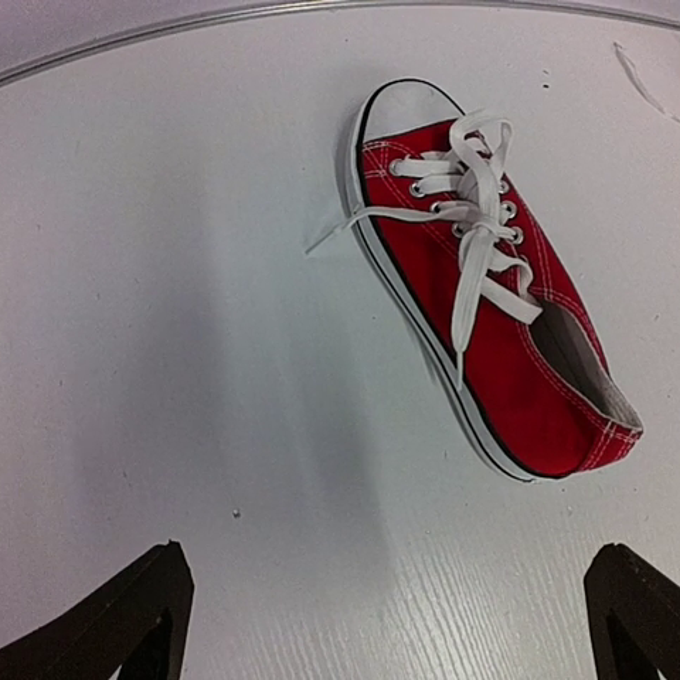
wrist view, fingers at the metal strip, up or down?
Up.
tcp to the metal strip along the approach axis, how far
Roughly is fine.
362mm.
Which way should I jog the tool to line it up with the shoe @ (489, 269), left or right?
Right.
Distance the end effector must still advance to draw level with the shoe @ (489, 269)? Roughly is fine.
147mm.
The gripper must shift which way to line up with the metal strip, left or right?
Left.
What's the gripper-frame vertical offset between the gripper's line and the shoe @ (489, 269)? Roughly is fine.
Up by 19mm.
